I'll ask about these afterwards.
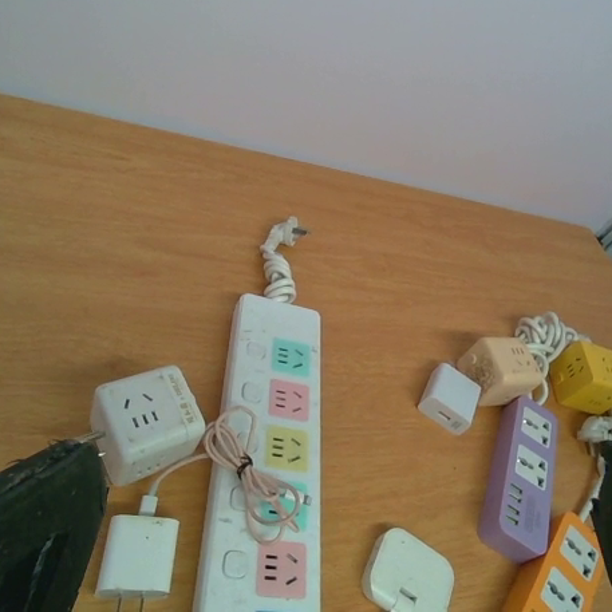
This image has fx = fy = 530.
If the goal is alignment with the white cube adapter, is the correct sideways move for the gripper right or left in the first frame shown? Right.
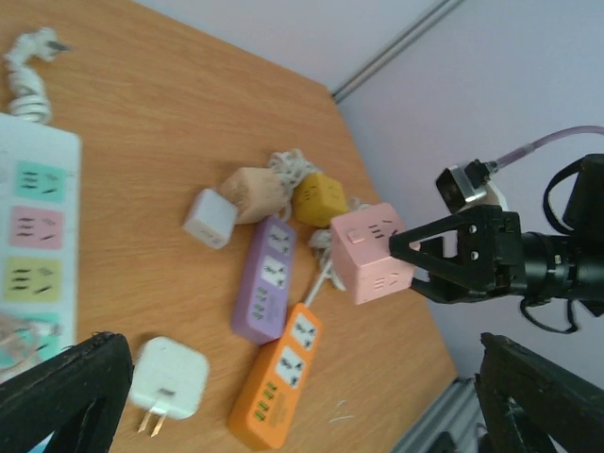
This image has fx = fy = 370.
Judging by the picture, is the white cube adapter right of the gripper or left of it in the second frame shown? Left.
